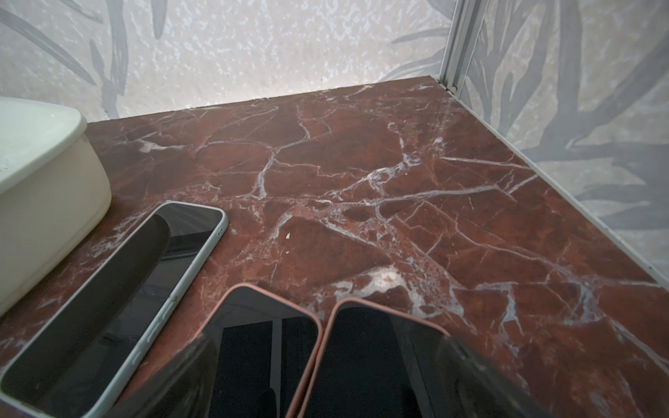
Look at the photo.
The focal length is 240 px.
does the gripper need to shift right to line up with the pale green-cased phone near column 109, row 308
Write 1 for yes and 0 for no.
0
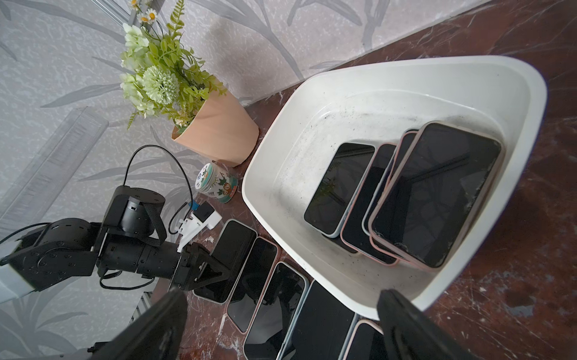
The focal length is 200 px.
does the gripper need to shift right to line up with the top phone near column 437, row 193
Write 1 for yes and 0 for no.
1
